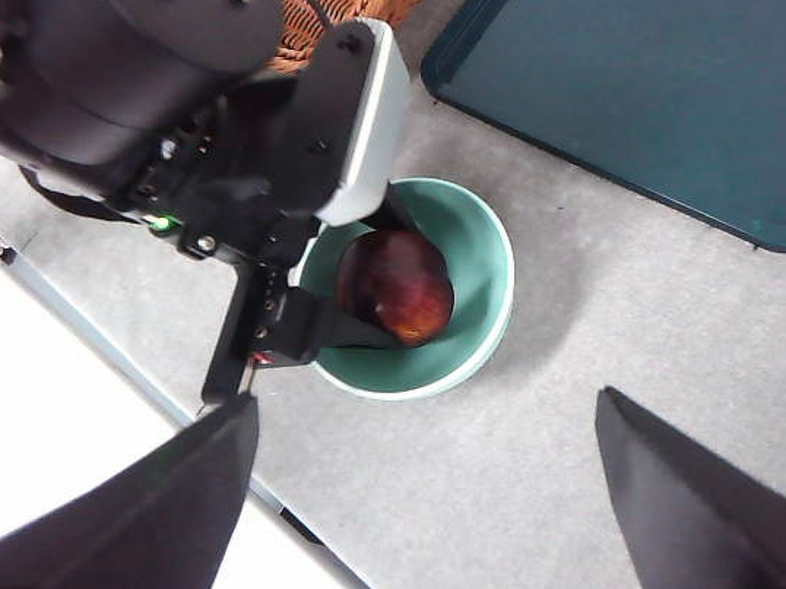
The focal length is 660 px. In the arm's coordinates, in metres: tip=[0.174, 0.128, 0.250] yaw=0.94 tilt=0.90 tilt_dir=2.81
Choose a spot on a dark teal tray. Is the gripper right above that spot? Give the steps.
Dark teal tray: at (664, 72)
Going straight down, the gripper lands at: (587, 525)
Offset right in the image ≈ 0.072 m
Offset up in the image ≈ 0.247 m
Image right, in the arm's axes = (cos(yaw), sin(yaw)) = (cos(0.94), sin(0.94)) = (0.590, 0.808)
Image up, in the arm's axes = (-sin(yaw), cos(yaw)) = (-0.808, 0.590)
Move = offset right × image right + offset up × image up = 0.072 × (0.590, 0.808) + 0.247 × (-0.808, 0.590) = (-0.157, 0.204) m
Target = tip + move = (0.174, 0.128) + (-0.157, 0.204) = (0.017, 0.332) m
Distance to move = √((-0.157)² + 0.204²) = 0.257 m
Lined up (within 0.02 m)? 0.257 ≥ 0.02, so no
